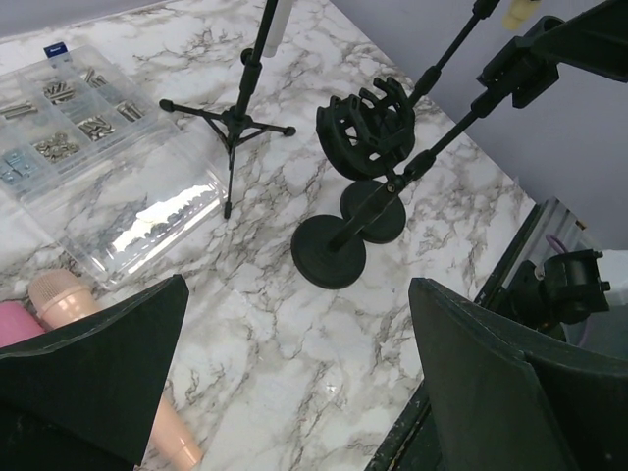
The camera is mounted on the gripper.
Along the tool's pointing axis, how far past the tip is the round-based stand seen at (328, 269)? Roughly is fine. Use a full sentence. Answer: The forward offset of the round-based stand seen at (328, 269) from the gripper's fingertips along the approach axis is 22 centimetres.
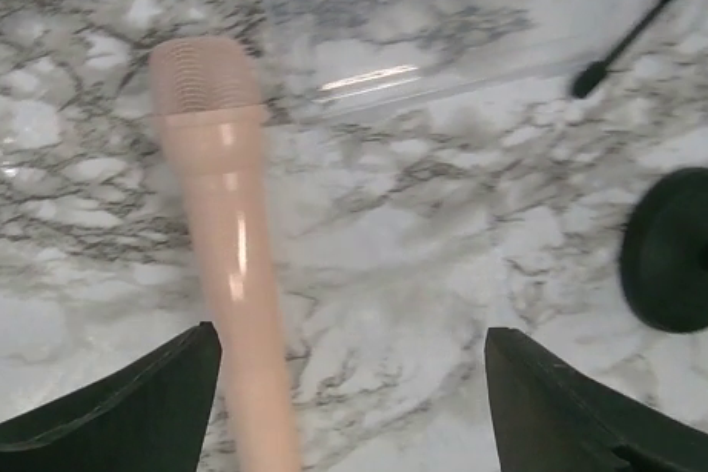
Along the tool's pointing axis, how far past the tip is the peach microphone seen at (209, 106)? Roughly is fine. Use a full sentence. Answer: The forward offset of the peach microphone seen at (209, 106) from the gripper's fingertips along the approach axis is 12 centimetres.
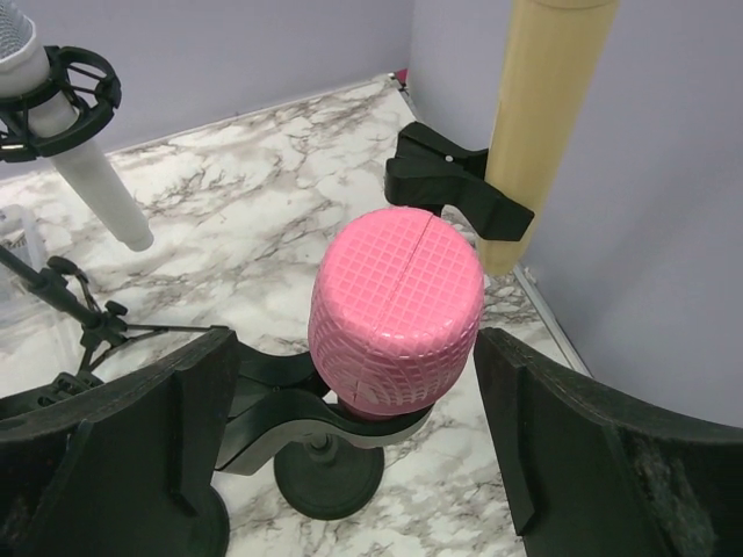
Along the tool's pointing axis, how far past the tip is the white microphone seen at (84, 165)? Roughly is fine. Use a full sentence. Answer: The forward offset of the white microphone seen at (84, 165) from the gripper's fingertips along the approach axis is 19 centimetres.
